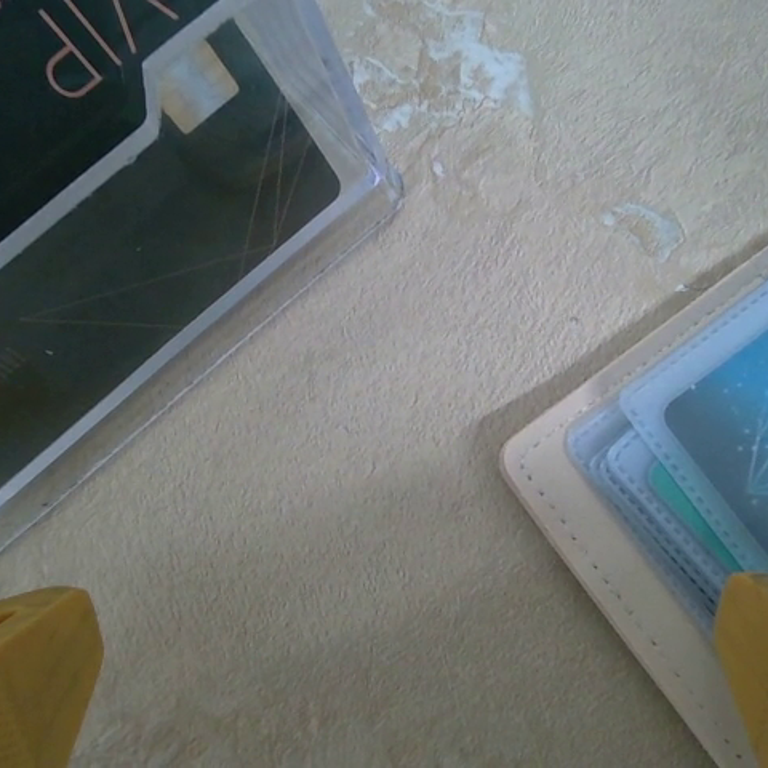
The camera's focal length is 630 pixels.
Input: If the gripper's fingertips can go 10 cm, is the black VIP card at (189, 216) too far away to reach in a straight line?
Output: No
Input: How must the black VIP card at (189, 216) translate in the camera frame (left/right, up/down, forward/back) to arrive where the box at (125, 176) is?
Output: Left: 0.6 cm; up: 0.3 cm; back: 1.0 cm
